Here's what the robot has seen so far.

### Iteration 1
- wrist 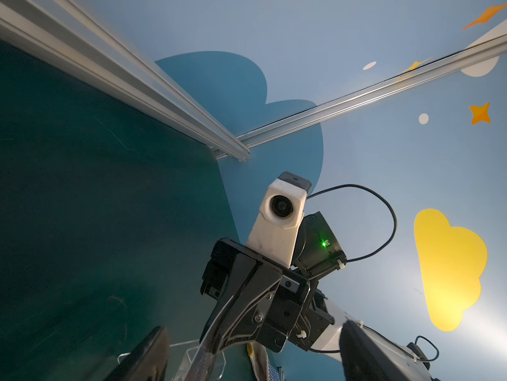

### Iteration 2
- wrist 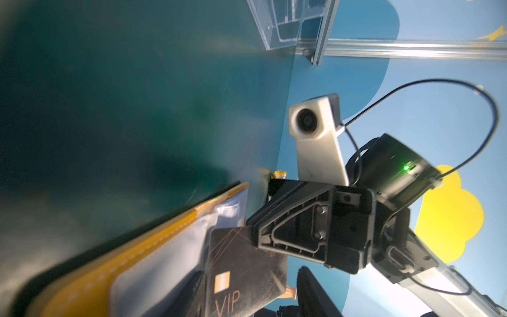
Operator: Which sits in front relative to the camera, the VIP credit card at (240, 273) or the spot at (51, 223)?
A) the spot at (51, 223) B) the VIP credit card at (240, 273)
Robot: A
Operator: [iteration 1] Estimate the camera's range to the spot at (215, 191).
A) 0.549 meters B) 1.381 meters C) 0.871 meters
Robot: A
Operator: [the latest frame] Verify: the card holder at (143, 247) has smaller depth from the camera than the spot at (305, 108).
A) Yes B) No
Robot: A
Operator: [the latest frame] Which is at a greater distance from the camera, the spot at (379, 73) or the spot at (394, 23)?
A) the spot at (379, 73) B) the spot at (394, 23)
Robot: A
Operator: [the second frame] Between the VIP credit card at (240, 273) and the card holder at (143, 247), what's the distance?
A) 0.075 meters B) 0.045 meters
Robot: A
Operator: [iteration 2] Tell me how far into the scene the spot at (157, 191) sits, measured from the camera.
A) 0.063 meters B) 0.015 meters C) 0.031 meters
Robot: A
